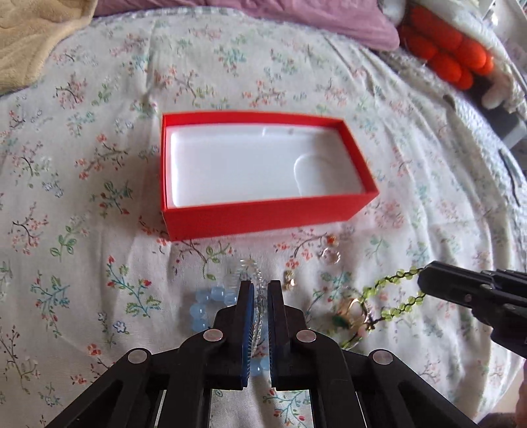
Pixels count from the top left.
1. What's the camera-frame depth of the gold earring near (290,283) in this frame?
7.8 inches
